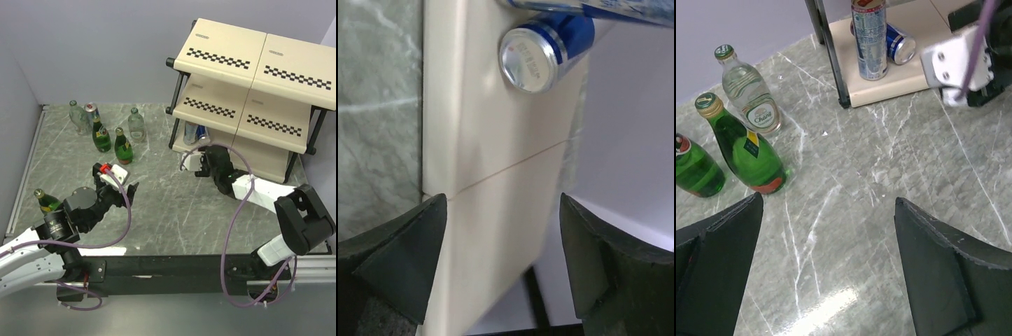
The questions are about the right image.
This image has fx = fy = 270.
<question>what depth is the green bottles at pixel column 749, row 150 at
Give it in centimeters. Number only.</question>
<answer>35.6</answer>
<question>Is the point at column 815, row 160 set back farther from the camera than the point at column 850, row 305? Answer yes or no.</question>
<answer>yes</answer>
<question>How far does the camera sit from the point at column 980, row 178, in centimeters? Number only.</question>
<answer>40.0</answer>
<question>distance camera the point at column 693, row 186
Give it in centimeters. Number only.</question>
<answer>42.0</answer>
